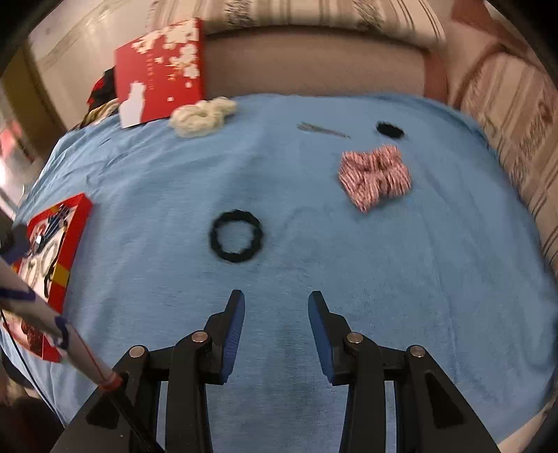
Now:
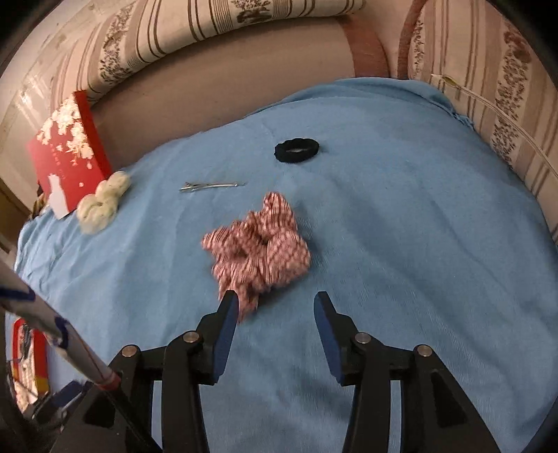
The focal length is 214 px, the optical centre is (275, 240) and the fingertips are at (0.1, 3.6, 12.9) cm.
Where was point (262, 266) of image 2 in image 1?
[388, 177]
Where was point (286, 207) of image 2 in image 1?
[399, 154]
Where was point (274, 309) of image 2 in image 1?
[384, 212]
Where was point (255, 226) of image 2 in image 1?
[380, 157]
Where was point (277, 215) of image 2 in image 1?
[394, 156]
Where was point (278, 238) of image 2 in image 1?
[396, 167]
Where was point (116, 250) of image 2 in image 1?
[226, 151]
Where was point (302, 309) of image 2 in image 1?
[401, 215]
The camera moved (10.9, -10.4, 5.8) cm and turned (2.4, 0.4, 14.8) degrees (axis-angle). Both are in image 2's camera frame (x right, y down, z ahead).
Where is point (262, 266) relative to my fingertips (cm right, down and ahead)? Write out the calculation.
Same point in image 1: (388, 177)
Lens distortion: too large to triangulate
Depth by eye ~ 14.5 cm
Right of the camera = (x - centre x) * depth / focal length = (262 - 275) * 14.5 / 214 = -0.9 cm
Down from the camera = (y - centre y) * depth / focal length = (266 - 240) * 14.5 / 214 = 1.8 cm
Offset = (right, down, depth) - fingertips = (-0.9, 1.8, 14.5) - (0.1, 3.6, 12.9) = (-1.0, -1.8, 1.6) cm
Between the fingers? no
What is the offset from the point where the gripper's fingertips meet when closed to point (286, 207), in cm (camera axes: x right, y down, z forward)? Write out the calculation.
Same point in image 1: (399, 154)
Lens distortion: too large to triangulate
Depth by eye ~ 15.9 cm
Right of the camera = (x - centre x) * depth / focal length = (286 - 275) * 15.9 / 214 = 0.8 cm
Down from the camera = (y - centre y) * depth / focal length = (207 - 240) * 15.9 / 214 = -2.5 cm
Offset = (right, down, depth) - fingertips = (0.8, -2.5, 15.9) - (0.1, 3.6, 12.9) = (0.7, -6.1, 3.0) cm
Between the fingers? no
